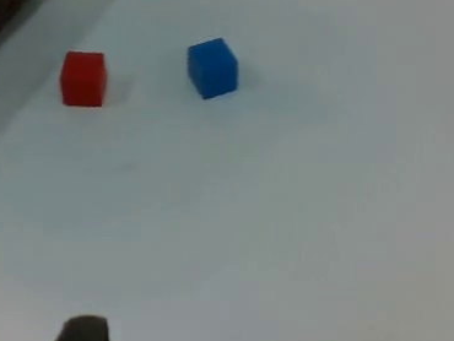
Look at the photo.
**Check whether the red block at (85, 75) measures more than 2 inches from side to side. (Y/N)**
N

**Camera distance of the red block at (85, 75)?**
Roughly 21 inches

